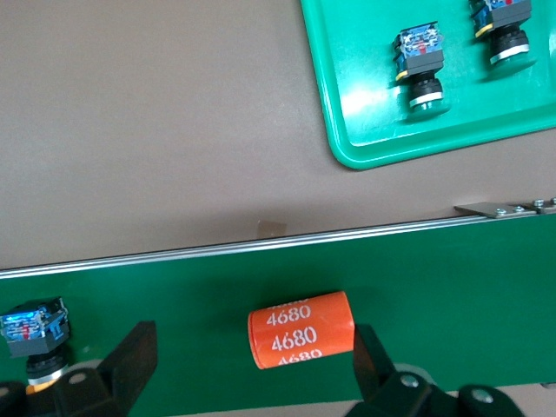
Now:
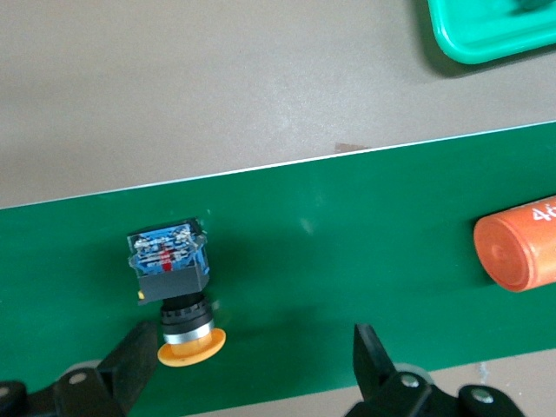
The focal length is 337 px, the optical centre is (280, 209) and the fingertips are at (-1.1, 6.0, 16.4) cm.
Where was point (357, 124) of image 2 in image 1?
[273, 206]
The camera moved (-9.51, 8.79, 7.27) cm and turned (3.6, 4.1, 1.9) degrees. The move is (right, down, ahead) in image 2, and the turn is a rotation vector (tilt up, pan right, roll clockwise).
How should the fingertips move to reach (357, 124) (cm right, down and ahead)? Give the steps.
Same point in image 1: (273, 206)
Lens distortion: small
Without the rotation = (273, 206) rotated by (-3.6, -4.1, -1.9) degrees = (249, 228)
Disparity in x = 249 - 357 = -108 px
Pixels from centre = 249 - 280 = -31 px
Depth = (focal length · move right - pixels from centre · move ahead) / disparity = (337 · (-9.51) - (-31) · 7.27) / (-108) = (-3204.87 - (-225.37)) / (-108) = -2979.5 / (-108) = 27.6 cm
Right of the camera = (x - centre x) · depth / focal length = (357 - 280) · 27.6 / 337 = 6.3 cm
Down from the camera = (y - centre y) · depth / focal length = (124 - 209) · 27.6 / 337 = -7.0 cm
From the fingertips = (right, down, depth) - fingertips = (6.3, -7.0, 27.6) - (-1.1, 6.0, 16.4) = (7.4, -13.0, 11.2) cm
Between the fingers? no
